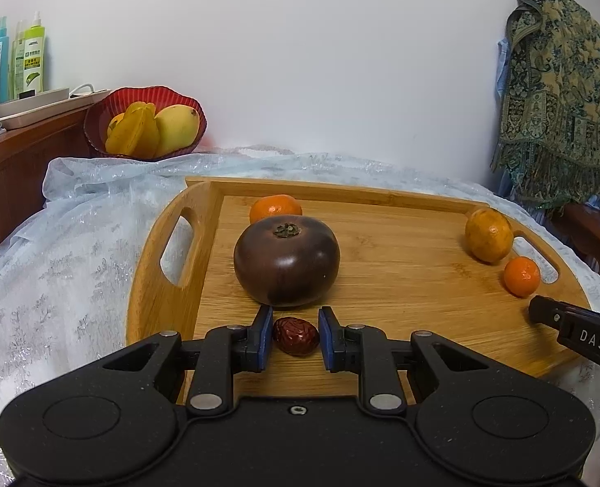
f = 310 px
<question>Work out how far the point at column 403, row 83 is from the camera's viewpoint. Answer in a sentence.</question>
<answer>Relative to the camera, the point at column 403, row 83 sits at a depth of 22.8 inches.</answer>
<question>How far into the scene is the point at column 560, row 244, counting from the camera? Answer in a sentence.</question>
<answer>The z-distance from the camera to the point at column 560, row 244 is 14.8 inches.</answer>
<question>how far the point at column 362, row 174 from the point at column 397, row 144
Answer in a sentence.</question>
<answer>The point at column 362, row 174 and the point at column 397, row 144 sit about 9.9 inches from each other.</answer>
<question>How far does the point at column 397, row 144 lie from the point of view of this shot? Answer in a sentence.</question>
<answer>Seen from the camera, the point at column 397, row 144 lies at a depth of 25.7 inches.</answer>
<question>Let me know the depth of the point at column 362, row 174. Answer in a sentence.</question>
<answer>The camera is separated from the point at column 362, row 174 by 18.4 inches.</answer>
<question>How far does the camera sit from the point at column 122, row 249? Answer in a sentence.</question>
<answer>By my estimate, the point at column 122, row 249 is 8.7 inches from the camera.</answer>
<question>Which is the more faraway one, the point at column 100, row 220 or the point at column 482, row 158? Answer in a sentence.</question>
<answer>Of the point at column 100, row 220 and the point at column 482, row 158, the camera is farther from the point at column 482, row 158.</answer>
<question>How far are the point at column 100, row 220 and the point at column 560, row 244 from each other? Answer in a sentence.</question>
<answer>Going straight from the point at column 100, row 220 to the point at column 560, row 244 covers 25.6 inches.</answer>
